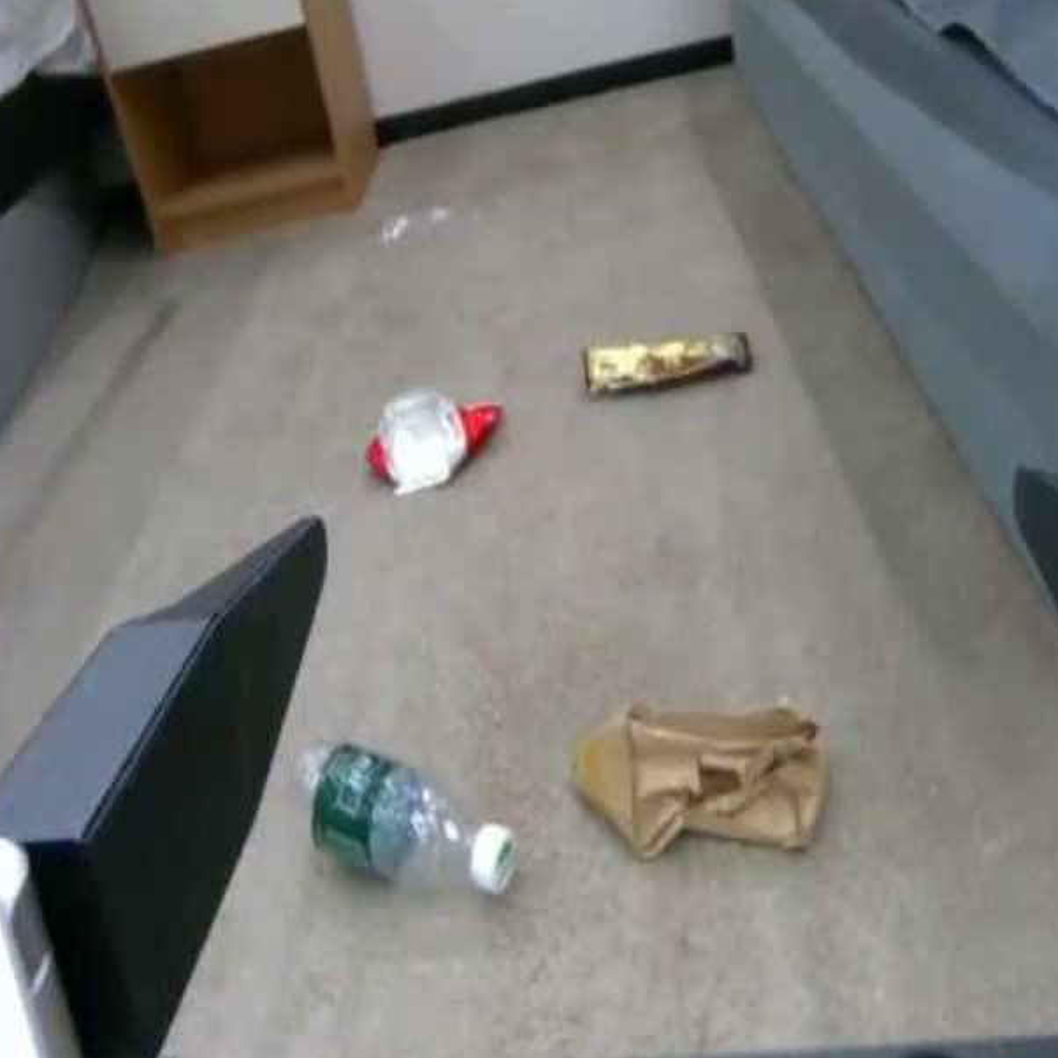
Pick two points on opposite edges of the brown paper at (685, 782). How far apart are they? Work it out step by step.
Physical span ≈ 17.8 cm
Edges: (575, 782), (825, 782)
Apparent span = 825 − 575 = 250 px
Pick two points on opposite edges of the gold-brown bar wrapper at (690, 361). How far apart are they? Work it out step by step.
Physical span ≈ 20.4 cm
Edges: (584, 371), (752, 356)
Apparent span = √((752 − 584)² + (371 − 356)²) = 169 px
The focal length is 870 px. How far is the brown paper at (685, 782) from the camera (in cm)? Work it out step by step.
Depth = focal length × physical span ÷ apparent span = 870 × 17.8 ÷ 250 = 61.9 cm
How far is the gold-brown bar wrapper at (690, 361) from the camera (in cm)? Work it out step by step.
Depth = focal length × physical span ÷ apparent span = 870 × 20.4 ÷ 169 = 105.0 cm
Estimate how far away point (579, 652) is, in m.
0.76
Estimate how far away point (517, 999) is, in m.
0.55
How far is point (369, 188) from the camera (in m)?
1.79
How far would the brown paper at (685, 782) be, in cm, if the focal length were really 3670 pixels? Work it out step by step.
Depth = focal length × physical span ÷ apparent span = 3670 × 17.8 ÷ 250 = 261.3 cm
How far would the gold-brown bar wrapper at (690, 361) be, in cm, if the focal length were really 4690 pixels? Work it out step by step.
Depth = focal length × physical span ÷ apparent span = 4690 × 20.4 ÷ 169 = 566.1 cm
